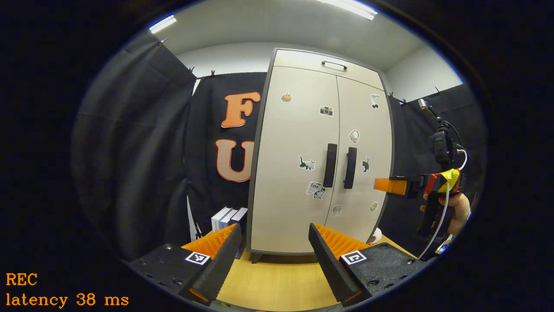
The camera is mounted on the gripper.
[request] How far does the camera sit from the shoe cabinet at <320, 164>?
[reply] 444 millimetres
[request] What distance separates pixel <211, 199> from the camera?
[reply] 974 millimetres
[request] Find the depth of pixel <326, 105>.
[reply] 455 millimetres
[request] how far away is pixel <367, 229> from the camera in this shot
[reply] 435 millimetres
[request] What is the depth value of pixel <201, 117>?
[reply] 941 millimetres
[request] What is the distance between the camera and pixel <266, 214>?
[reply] 439 millimetres
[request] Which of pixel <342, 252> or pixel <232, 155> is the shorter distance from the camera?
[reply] Pixel <342, 252>
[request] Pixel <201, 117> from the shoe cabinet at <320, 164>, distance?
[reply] 962 millimetres
